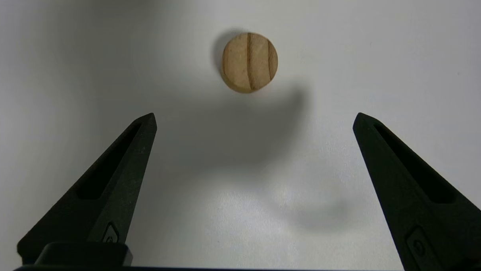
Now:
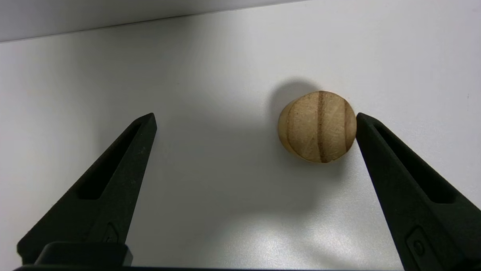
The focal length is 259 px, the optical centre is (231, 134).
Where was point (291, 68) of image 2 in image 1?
[232, 21]
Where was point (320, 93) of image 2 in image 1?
[248, 34]
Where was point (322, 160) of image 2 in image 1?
[251, 87]
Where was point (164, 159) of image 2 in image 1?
[125, 99]
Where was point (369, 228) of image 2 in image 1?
[298, 150]
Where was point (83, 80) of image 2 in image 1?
[49, 33]
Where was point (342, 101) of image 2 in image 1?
[266, 41]
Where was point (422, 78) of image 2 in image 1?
[338, 29]
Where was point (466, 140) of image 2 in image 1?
[372, 79]
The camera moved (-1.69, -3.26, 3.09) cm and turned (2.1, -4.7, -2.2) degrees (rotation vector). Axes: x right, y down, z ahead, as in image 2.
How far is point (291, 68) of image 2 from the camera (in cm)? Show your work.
Match in image 1: (232, 21)
Lens distortion: small
Corrected for the turn = (232, 21) rotated by (-2.1, 4.7, 2.2) degrees = (257, 32)
Parallax in y = 32 - 68 = -36 px
Pixels from centre = 32 - 134 = -102 px
Depth = (focal length · move down - pixels from centre · move ahead) / parallax = (259 · (-3.26) - (-102) · 3.09) / (-36) = (-844.34 - (-315.18)) / (-36) = -529.16 / (-36) = 14.7 cm
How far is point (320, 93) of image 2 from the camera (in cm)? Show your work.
Match in image 1: (248, 34)
Lens distortion: small
Corrected for the turn = (248, 34) rotated by (-2.1, 4.7, 2.2) degrees = (273, 45)
Parallax in y = 45 - 93 = -48 px
Pixels from centre = 45 - 134 = -89 px
Depth = (focal length · move down - pixels from centre · move ahead) / parallax = (259 · (-3.26) - (-89) · 3.09) / (-48) = (-844.34 - (-275.01)) / (-48) = -569.33 / (-48) = 11.9 cm
